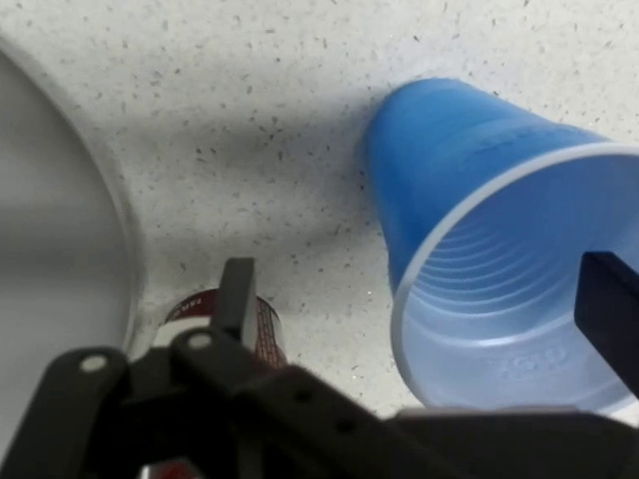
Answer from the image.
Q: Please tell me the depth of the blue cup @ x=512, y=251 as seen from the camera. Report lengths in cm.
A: 22 cm
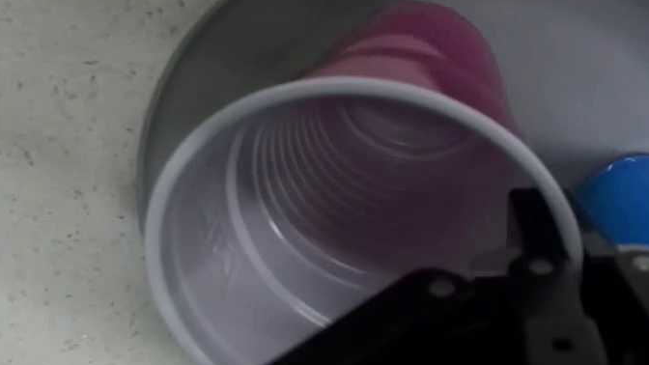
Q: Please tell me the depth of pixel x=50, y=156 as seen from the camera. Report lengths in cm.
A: 32 cm
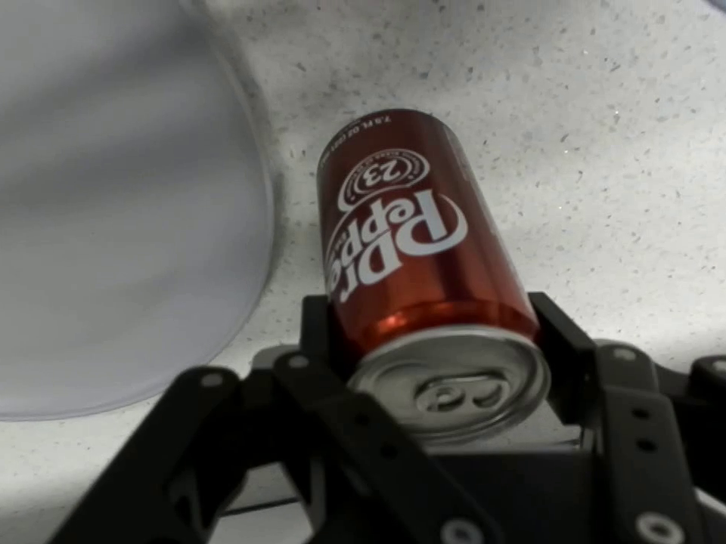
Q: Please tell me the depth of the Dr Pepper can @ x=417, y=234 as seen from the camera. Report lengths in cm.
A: 15 cm
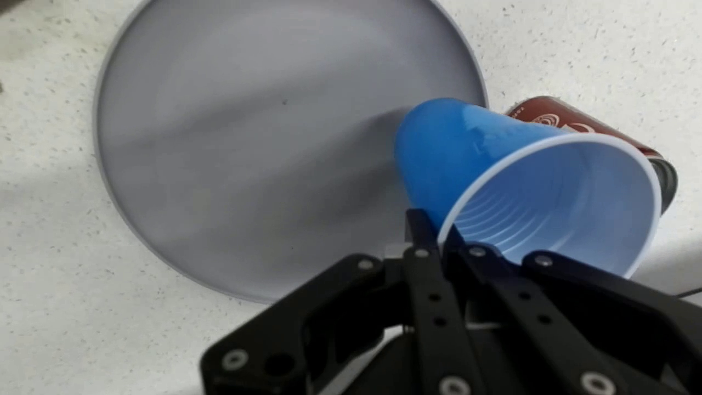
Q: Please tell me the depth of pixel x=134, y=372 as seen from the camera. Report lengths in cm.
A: 38 cm
